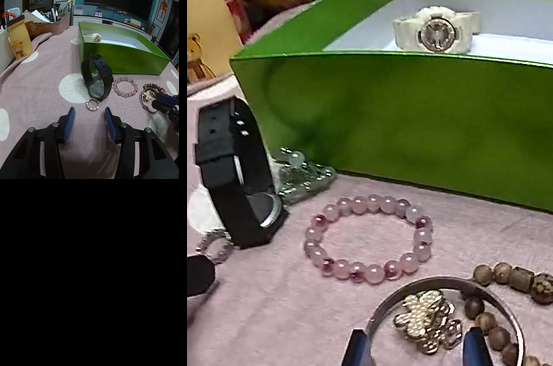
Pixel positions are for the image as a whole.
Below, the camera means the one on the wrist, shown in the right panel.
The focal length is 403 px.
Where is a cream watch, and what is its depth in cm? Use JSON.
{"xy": [437, 27], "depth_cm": 27.2}
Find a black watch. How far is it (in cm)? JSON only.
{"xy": [238, 180], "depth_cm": 16.6}
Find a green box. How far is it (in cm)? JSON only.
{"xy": [522, 148], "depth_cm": 15.7}
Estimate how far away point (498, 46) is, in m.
0.30
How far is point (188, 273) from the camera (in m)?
0.16
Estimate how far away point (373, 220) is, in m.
0.19
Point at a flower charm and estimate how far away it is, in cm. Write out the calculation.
Location: (443, 324)
Edges: (406, 296), (450, 348)
Apparent span = √((450 − 406)² + (348 − 296)²) = 68 px
Physical span ≈ 2.5 cm
Distance = focal length × physical span / apparent span = 403 × 2.5 / 68 = 14.8 cm
